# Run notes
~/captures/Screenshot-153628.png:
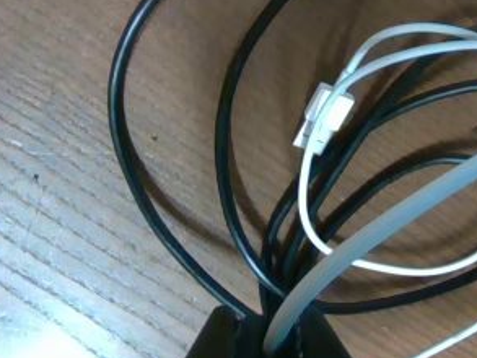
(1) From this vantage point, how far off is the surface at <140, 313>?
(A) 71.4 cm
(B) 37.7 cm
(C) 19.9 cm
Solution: C
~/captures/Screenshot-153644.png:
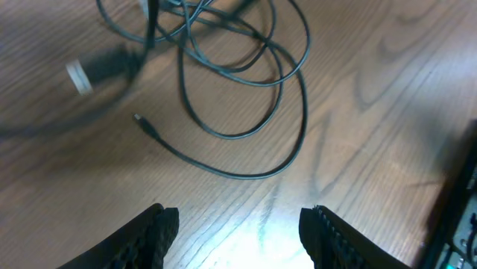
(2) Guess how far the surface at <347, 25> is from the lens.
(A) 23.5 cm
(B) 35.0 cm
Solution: B
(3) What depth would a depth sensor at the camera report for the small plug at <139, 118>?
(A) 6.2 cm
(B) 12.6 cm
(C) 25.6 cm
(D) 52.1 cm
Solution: C
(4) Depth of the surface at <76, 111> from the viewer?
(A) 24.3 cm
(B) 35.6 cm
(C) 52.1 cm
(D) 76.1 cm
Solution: A
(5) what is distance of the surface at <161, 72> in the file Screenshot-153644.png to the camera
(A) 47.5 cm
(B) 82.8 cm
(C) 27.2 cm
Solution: C
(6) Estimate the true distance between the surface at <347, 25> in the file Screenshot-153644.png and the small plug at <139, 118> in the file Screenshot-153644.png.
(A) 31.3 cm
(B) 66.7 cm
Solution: A
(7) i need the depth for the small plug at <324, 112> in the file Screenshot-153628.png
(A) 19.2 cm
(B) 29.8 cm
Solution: A
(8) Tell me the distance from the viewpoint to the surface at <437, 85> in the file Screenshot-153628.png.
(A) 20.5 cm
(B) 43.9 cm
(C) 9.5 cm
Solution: A
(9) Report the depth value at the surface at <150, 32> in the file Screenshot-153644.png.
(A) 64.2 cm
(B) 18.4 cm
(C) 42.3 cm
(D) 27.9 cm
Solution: D
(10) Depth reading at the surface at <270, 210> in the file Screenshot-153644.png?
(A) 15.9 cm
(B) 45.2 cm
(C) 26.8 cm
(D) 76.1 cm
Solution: C
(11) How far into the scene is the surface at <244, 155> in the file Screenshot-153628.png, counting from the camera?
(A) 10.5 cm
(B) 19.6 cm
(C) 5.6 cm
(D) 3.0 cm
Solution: B
